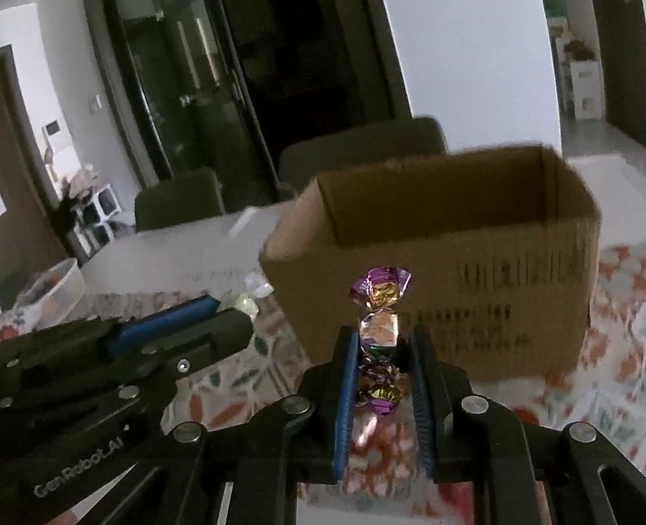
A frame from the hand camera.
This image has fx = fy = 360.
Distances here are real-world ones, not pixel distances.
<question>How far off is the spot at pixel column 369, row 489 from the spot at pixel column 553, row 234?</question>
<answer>21.8cm</answer>
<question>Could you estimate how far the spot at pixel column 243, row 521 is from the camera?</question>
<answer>4.8cm</answer>
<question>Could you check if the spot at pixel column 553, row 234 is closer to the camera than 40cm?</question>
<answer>yes</answer>
